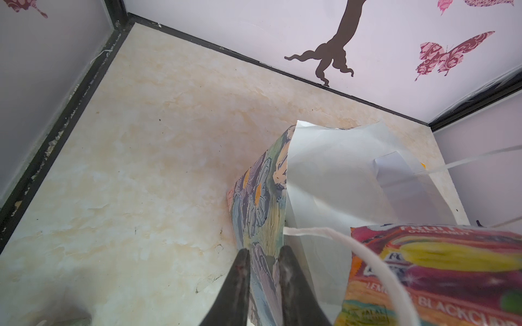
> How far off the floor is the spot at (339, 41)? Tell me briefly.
It's 117 mm up.
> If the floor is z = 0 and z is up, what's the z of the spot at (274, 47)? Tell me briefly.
Its height is 38 mm.
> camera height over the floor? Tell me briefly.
It's 378 mm up.
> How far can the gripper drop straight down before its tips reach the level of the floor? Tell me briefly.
The drop is 277 mm.
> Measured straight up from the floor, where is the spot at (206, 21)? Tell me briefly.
It's 41 mm up.
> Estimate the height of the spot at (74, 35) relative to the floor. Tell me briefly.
It's 20 mm up.
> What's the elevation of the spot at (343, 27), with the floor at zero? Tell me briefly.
It's 152 mm up.
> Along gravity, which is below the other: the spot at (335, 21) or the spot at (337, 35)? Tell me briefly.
The spot at (337, 35) is lower.
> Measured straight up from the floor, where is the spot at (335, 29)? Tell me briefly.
It's 140 mm up.
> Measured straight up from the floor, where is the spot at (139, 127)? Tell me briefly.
It's 0 mm up.
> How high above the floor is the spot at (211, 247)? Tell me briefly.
It's 0 mm up.
